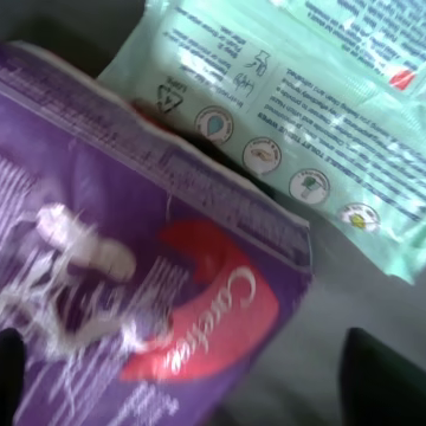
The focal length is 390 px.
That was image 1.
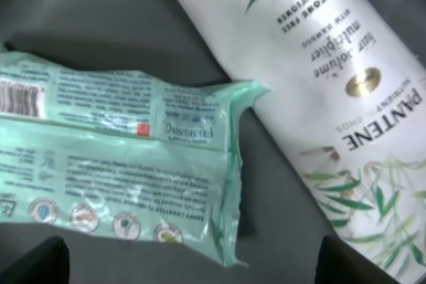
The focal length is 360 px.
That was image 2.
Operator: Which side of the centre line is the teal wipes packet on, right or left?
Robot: left
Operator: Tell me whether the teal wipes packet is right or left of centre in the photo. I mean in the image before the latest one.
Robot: right
